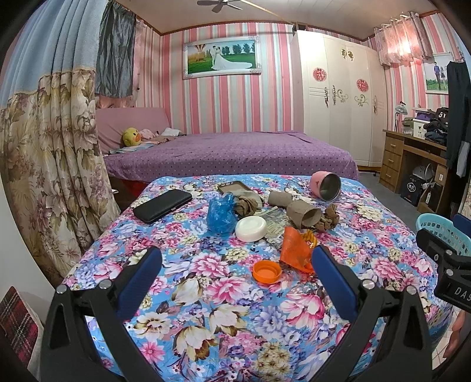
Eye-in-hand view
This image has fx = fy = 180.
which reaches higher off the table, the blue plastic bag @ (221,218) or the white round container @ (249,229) the blue plastic bag
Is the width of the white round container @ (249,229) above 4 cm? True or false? true
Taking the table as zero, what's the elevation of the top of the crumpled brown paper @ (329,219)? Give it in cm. 5.3 cm
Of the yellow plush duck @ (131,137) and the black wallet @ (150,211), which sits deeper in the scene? the yellow plush duck
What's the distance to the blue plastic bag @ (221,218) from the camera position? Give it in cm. 31.0 cm
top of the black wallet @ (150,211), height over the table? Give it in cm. 2.0 cm
